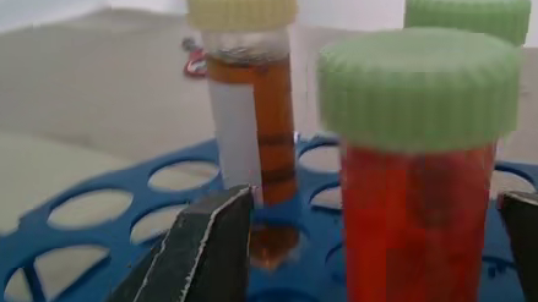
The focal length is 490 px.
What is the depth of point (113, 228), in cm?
15.8
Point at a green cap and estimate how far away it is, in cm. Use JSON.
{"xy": [411, 89], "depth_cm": 7.3}
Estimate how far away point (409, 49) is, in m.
0.083
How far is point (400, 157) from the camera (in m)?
0.079
